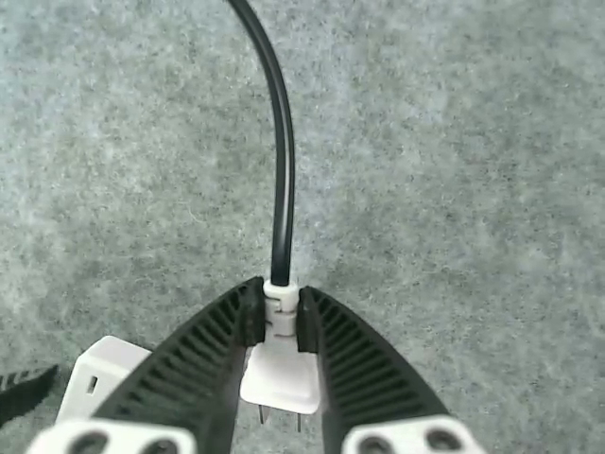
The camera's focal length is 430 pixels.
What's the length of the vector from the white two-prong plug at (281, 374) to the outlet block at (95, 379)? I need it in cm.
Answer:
I get 6.8 centimetres.
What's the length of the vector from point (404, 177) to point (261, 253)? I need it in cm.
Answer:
I get 6.6 centimetres.
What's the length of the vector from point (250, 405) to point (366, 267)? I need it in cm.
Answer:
I get 7.3 centimetres.
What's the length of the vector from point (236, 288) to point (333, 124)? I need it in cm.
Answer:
I get 8.6 centimetres.
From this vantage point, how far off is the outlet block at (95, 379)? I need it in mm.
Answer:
About 147 millimetres from the camera.
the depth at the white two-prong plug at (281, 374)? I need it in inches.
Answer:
The white two-prong plug at (281, 374) sits about 5.0 inches away.
